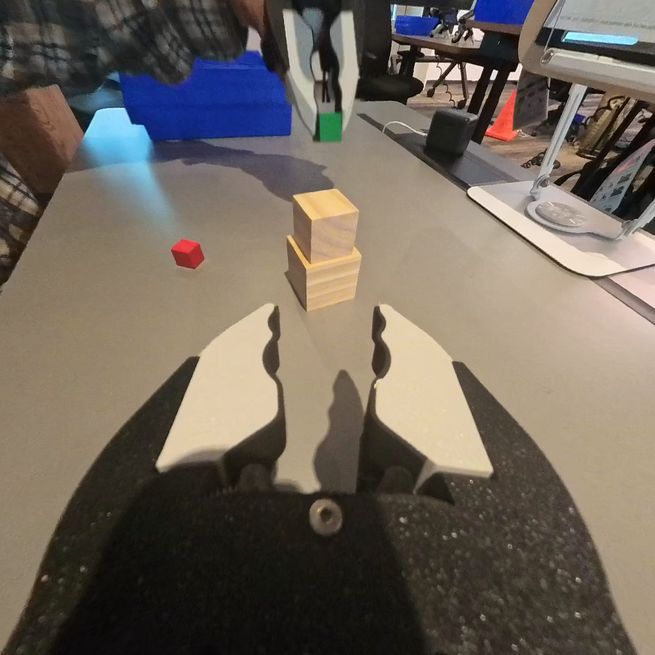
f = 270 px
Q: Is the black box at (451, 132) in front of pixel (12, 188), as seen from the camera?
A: No.
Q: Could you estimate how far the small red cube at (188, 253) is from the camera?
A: Close to 27.2 centimeters.
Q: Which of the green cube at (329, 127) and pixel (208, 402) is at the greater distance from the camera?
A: It would be the green cube at (329, 127).
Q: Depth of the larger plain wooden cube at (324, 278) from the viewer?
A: About 23.4 centimeters.
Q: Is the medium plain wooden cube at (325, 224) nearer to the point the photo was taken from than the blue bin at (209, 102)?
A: Yes.
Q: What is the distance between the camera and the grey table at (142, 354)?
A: 21.9 centimeters.
